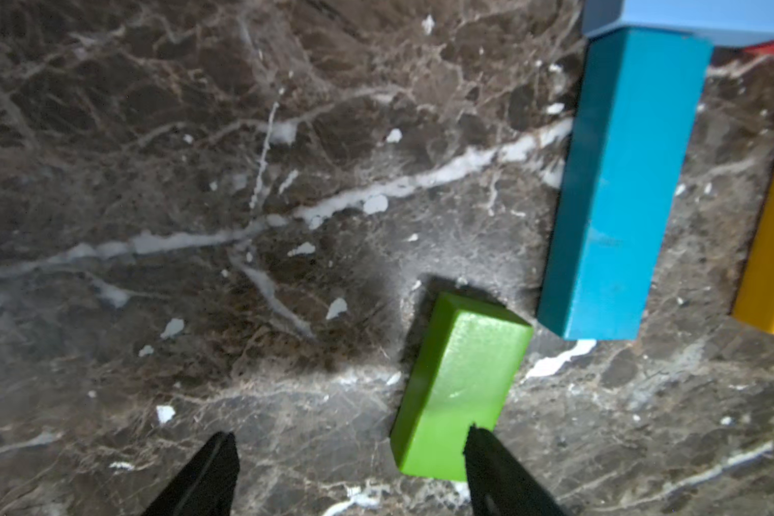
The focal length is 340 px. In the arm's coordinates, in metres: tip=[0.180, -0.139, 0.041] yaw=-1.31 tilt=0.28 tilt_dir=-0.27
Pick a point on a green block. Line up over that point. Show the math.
Green block: at (474, 345)
Spot straight below the gripper: (334, 378)
Gap right in the image ~ 0.045 m
Gap up in the image ~ 0.017 m
Image right, in the arm's axes = (cos(yaw), sin(yaw)) = (cos(-1.31), sin(-1.31)) = (0.258, -0.966)
Image up, in the arm's axes = (-sin(yaw), cos(yaw)) = (0.966, 0.258)
Move = gap right * image right + gap up * image up = 0.045 * (0.258, -0.966) + 0.017 * (0.966, 0.258) = (0.028, -0.039) m
Target = tip + move = (0.180, -0.139) + (0.028, -0.039) = (0.208, -0.178) m
Distance to move = sqrt(0.028**2 + (-0.039)**2) = 0.048 m
Lined up already (within 0.02 m)? 0.048 >= 0.02, so no
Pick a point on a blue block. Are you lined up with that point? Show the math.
Blue block: at (644, 65)
Spot straight below the gripper: (334, 378)
Gap right in the image ~ 0.089 m
Gap up in the image ~ 0.096 m
Image right, in the arm's axes = (cos(yaw), sin(yaw)) = (cos(-1.31), sin(-1.31)) = (0.258, -0.966)
Image up, in the arm's axes = (-sin(yaw), cos(yaw)) = (0.966, 0.258)
Move = gap right * image right + gap up * image up = 0.089 * (0.258, -0.966) + 0.096 * (0.966, 0.258) = (0.116, -0.061) m
Target = tip + move = (0.180, -0.139) + (0.116, -0.061) = (0.296, -0.200) m
Distance to move = sqrt(0.116**2 + (-0.061)**2) = 0.131 m
Lined up (within 0.02 m)? 0.131 >= 0.02, so no
